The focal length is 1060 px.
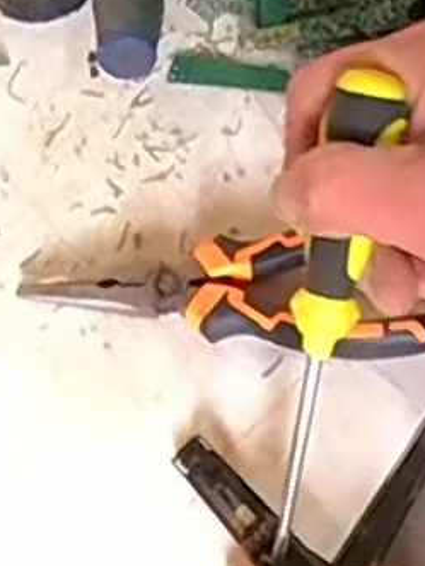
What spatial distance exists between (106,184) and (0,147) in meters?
0.052

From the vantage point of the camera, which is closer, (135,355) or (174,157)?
(135,355)

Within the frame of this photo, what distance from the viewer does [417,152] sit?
0.937 feet

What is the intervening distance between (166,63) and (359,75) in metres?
0.179

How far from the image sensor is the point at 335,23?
450 mm

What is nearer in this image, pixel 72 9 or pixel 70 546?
pixel 70 546

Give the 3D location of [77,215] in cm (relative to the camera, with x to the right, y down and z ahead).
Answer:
(-5.4, -2.7, 43.1)

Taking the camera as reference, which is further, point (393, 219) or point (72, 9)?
point (72, 9)

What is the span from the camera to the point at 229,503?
1.182 ft

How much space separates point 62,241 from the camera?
0.426 meters

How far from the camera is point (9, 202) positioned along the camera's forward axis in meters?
0.438

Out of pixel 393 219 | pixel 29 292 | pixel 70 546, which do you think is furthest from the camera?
pixel 29 292

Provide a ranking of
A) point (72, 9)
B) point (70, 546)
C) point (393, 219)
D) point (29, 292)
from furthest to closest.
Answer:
point (72, 9), point (29, 292), point (70, 546), point (393, 219)

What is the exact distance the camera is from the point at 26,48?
475 mm

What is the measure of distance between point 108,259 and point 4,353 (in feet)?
0.174

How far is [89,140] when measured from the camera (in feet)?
1.466

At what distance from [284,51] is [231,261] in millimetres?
111

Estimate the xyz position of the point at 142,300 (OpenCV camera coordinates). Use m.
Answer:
(-0.026, 0.006, 0.396)

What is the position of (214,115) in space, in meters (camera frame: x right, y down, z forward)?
(0.001, -0.071, 0.444)

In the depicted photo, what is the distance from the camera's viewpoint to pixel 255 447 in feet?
1.222

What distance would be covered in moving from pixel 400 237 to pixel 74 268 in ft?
0.550

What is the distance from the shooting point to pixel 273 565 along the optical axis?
13.48 inches

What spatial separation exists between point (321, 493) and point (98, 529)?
0.077 metres
